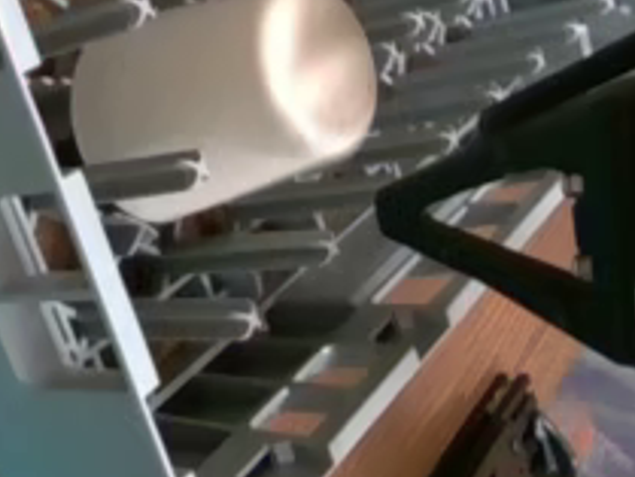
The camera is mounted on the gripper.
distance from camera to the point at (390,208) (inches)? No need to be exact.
about 12 inches
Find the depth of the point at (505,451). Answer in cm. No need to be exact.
about 63 centimetres
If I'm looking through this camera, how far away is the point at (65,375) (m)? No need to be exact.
about 0.29 metres
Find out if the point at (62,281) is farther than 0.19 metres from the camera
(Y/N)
Y
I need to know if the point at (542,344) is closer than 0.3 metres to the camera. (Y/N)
N
